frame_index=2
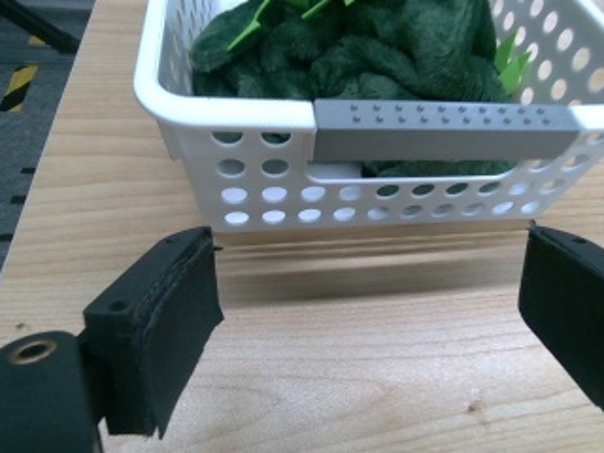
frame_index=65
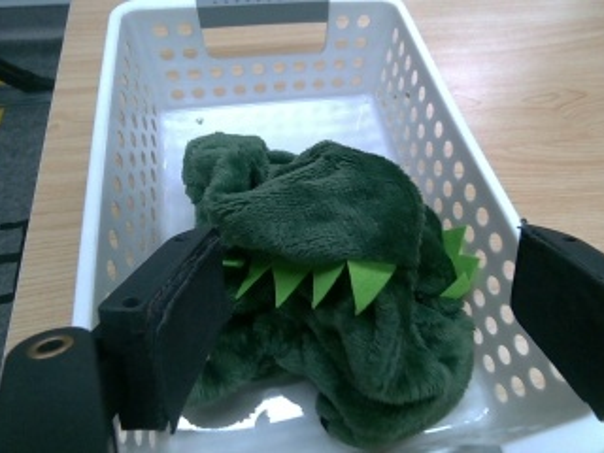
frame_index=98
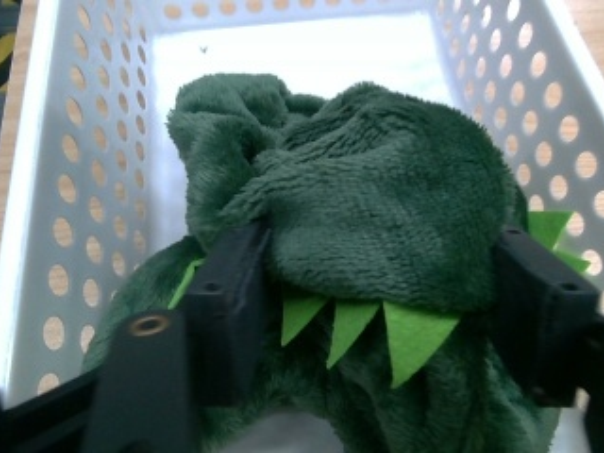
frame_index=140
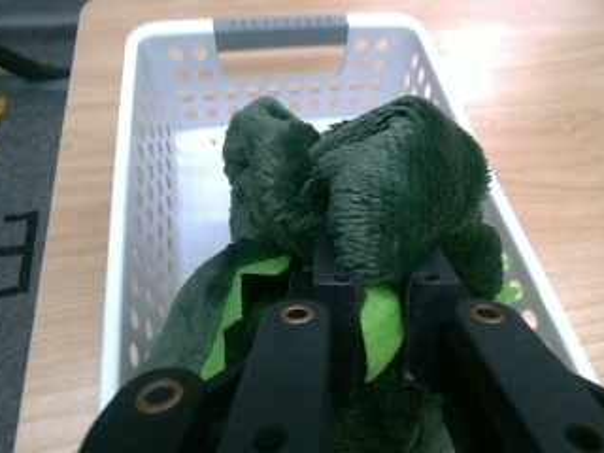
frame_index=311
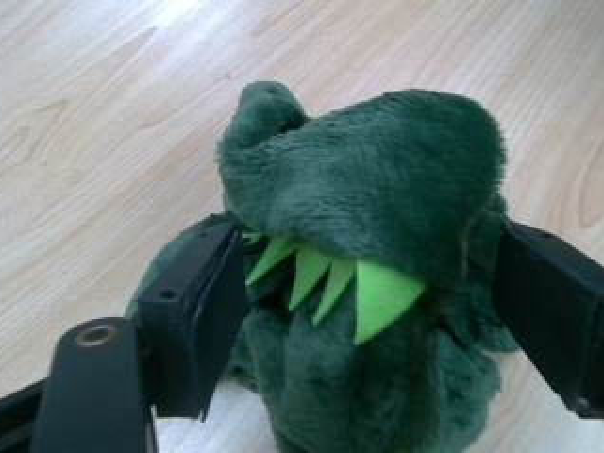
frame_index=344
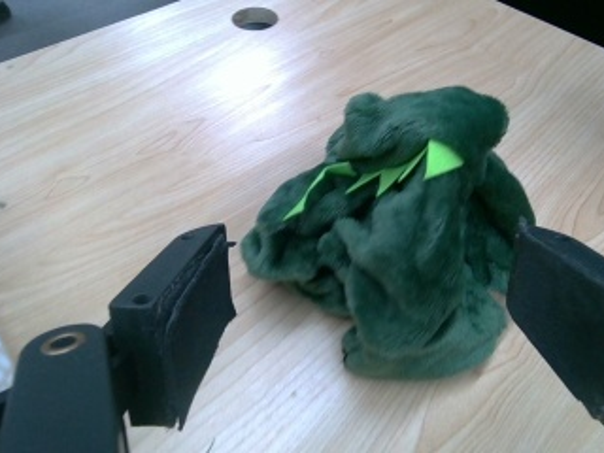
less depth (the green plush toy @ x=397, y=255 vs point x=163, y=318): point x=163, y=318
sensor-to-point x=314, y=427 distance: 20.7 cm
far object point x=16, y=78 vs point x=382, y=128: point x=16, y=78
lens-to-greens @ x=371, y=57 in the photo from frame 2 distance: 16.4 cm
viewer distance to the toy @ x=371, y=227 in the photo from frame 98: 8.5 cm
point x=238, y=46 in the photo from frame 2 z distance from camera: 16.3 cm
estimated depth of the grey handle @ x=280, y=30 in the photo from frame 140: 24.1 cm
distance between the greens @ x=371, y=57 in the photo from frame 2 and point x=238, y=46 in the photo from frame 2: 5.3 cm
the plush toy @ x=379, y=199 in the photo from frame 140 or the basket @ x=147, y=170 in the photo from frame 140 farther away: the basket
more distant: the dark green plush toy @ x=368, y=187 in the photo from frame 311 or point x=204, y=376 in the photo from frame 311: the dark green plush toy @ x=368, y=187 in the photo from frame 311
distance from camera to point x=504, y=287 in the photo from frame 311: 9.4 cm
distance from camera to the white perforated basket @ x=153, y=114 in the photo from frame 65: 27.6 cm
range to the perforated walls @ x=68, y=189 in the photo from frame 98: 12.7 cm
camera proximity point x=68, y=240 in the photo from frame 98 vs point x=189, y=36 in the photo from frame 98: point x=68, y=240 in the photo from frame 98
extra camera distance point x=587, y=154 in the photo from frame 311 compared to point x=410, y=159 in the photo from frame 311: 12.1 cm
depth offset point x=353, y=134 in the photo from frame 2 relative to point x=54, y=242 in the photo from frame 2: -5.8 cm
